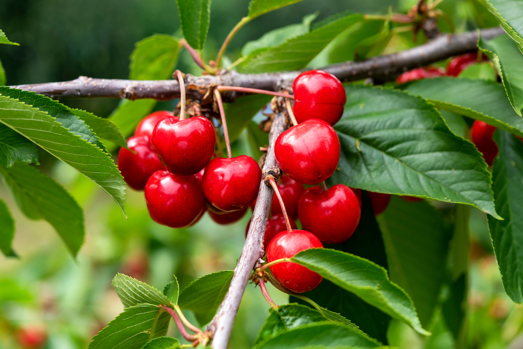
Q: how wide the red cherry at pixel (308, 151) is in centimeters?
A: Maybe 2.0 cm.
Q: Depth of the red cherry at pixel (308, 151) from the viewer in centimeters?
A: Somewhere near 15.8 cm.
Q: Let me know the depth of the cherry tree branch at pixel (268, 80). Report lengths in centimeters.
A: Looks like 21.5 cm.
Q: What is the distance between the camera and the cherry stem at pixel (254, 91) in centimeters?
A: About 18.7 cm.
